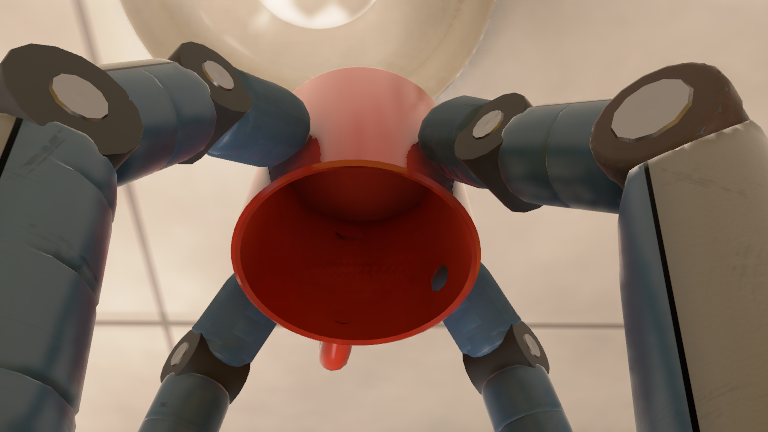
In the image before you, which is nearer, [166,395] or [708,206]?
[708,206]

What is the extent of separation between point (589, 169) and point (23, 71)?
0.089 metres

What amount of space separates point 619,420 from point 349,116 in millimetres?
522

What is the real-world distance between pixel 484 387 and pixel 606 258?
0.977 feet

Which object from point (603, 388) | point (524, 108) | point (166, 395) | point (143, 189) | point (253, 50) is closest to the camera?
point (524, 108)

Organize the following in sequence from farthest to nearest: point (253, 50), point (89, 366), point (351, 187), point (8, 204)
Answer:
point (89, 366) > point (253, 50) > point (351, 187) > point (8, 204)

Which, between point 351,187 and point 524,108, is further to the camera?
point 351,187

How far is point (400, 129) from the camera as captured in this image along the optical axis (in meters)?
0.157

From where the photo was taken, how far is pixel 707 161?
0.249ft

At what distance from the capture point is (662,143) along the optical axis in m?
0.083

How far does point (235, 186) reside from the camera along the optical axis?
387mm

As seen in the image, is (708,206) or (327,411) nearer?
(708,206)

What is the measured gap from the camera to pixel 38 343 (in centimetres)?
6.0

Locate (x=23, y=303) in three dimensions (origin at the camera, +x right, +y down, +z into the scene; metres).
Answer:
(-0.039, 0.009, 0.061)

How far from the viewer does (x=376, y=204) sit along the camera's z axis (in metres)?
0.221

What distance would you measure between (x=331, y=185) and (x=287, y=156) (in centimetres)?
6.8

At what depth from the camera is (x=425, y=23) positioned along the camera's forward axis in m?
0.309

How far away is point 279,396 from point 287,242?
36.7 centimetres

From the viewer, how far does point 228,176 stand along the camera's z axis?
382 millimetres

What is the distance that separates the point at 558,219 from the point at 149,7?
295mm

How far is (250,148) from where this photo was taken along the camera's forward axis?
0.448ft

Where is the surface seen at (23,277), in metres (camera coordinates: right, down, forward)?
(-0.040, 0.007, 0.062)

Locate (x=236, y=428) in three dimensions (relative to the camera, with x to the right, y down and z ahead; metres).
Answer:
(-0.143, 0.206, 0.550)
